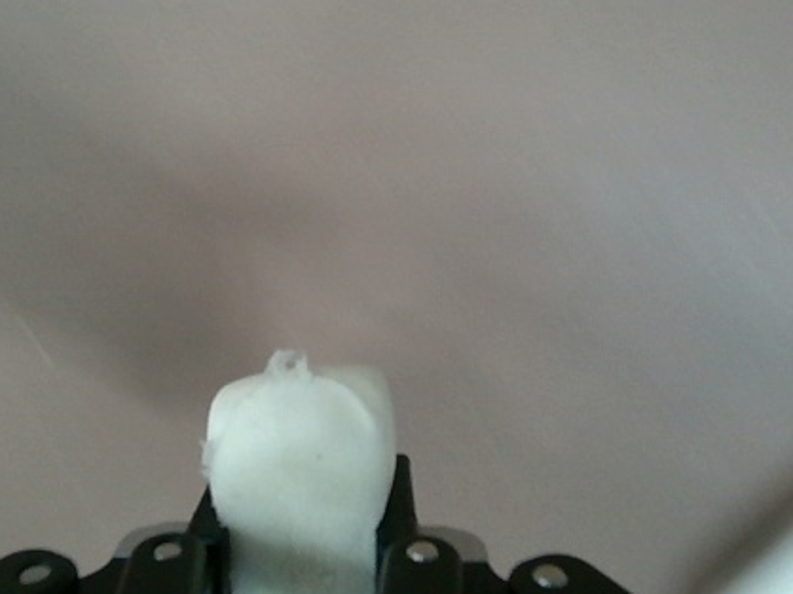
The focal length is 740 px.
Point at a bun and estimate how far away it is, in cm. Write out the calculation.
Position in the image: (298, 484)
Endpoints: (219, 521), (380, 521)
Size in the image = 380 - 219 = 161 px
True size ≈ 2.9 cm
Depth = focal length × true size / size in the image = 740 × 2.9 / 161 = 13.3 cm
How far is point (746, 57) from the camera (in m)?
0.19
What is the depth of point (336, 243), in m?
0.20
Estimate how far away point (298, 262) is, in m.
0.20
